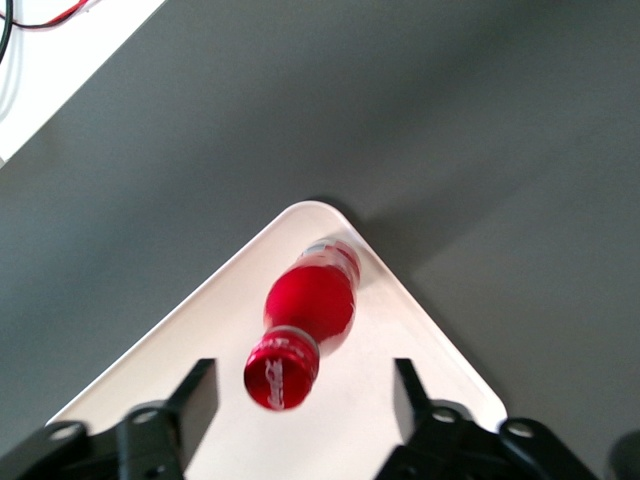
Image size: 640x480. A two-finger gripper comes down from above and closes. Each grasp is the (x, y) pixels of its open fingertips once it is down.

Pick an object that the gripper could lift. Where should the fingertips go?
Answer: [[240, 325], [342, 368]]

